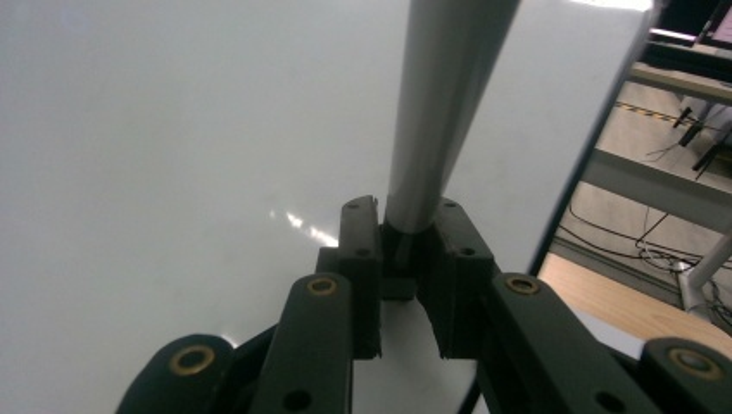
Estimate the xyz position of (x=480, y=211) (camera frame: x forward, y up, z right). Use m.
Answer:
(0.118, -0.001, 0.036)

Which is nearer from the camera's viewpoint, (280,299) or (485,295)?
(485,295)

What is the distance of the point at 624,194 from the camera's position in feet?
4.572

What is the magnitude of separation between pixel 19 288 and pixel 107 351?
5.5 centimetres

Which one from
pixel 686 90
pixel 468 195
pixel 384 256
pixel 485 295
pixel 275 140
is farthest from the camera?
pixel 686 90

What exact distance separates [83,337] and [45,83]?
145 mm

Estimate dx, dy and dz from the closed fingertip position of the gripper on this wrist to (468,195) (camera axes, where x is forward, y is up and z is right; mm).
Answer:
(6, 10, 24)

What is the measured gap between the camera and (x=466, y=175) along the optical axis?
12.2cm

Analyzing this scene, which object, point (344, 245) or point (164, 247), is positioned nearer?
point (344, 245)

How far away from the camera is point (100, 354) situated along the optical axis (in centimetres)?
13.0

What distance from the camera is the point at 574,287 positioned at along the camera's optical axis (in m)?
0.346

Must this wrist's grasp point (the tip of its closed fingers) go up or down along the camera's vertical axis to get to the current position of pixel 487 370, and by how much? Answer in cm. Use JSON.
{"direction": "down", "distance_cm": 2.6}

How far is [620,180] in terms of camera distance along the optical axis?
4.495ft

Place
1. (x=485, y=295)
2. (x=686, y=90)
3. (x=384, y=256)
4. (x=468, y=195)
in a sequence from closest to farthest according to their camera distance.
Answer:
1. (x=485, y=295)
2. (x=384, y=256)
3. (x=468, y=195)
4. (x=686, y=90)

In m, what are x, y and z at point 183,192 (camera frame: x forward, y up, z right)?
(0.150, 0.006, -0.073)

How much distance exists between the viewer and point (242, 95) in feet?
0.540

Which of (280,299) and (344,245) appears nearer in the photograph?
(344,245)

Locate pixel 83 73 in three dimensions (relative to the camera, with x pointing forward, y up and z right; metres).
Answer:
(0.194, 0.069, -0.147)

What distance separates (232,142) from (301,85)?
3.8cm

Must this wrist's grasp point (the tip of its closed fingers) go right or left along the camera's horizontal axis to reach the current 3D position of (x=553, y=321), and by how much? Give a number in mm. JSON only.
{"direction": "right", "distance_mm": 22}

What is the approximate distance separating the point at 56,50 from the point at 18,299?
14.1 centimetres

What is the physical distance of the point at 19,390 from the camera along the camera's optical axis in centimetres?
13.2

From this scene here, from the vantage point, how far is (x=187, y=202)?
0.147 metres

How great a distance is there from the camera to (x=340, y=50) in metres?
0.164

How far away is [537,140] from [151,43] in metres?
0.191

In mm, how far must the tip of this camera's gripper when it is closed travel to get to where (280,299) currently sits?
45

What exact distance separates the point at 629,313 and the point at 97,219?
15.66 inches
